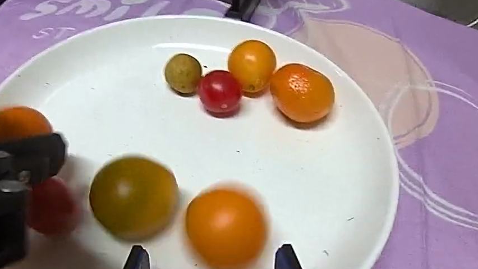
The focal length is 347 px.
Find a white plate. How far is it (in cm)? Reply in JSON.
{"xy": [84, 92], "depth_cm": 24.1}
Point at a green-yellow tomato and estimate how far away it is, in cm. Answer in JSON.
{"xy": [134, 197], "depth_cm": 14.9}
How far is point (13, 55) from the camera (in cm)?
27.5
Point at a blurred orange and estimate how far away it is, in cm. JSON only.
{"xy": [225, 227], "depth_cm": 14.0}
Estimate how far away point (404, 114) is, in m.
0.24
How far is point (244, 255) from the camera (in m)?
0.14
